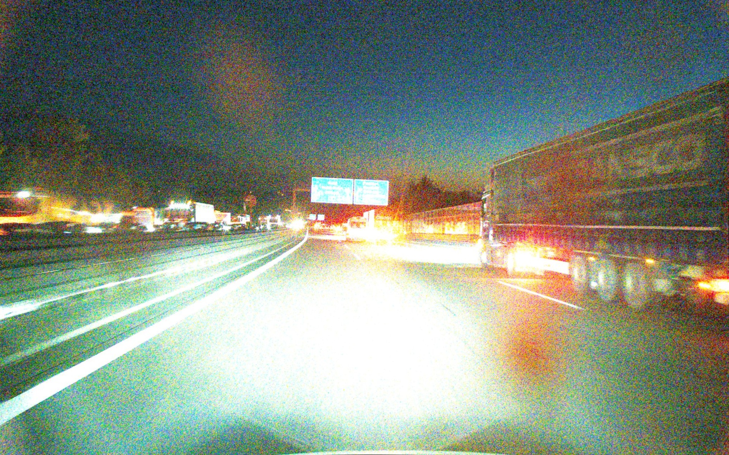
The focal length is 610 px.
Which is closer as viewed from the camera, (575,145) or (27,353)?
(27,353)

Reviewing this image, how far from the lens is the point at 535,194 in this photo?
18274mm

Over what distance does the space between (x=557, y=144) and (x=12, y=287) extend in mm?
13274

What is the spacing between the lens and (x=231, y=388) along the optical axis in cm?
581

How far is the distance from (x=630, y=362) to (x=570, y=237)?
8.76 meters

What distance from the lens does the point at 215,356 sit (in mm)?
7260

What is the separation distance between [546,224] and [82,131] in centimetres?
6265

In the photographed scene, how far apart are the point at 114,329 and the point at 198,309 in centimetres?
233

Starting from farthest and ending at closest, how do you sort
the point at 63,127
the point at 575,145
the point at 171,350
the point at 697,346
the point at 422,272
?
the point at 63,127, the point at 422,272, the point at 575,145, the point at 697,346, the point at 171,350

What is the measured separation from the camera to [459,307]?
12005 millimetres

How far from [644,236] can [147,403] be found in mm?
9890

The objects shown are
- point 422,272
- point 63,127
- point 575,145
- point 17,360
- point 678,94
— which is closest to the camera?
point 17,360

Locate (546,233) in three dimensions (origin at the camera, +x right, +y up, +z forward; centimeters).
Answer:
(495, -26, 1723)

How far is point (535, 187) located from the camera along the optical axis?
18260 mm

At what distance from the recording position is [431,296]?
13855mm

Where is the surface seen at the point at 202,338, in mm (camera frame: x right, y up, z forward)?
(-2310, -1503, 8422)

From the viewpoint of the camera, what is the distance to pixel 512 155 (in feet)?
68.1

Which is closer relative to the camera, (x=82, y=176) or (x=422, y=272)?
(x=422, y=272)

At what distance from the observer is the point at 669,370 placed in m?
6.80

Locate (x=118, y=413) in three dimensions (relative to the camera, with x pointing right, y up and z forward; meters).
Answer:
(-2.08, -1.49, 5.05)

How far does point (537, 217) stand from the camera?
18.1m

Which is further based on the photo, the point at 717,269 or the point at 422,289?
the point at 422,289

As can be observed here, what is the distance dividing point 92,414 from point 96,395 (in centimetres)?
55
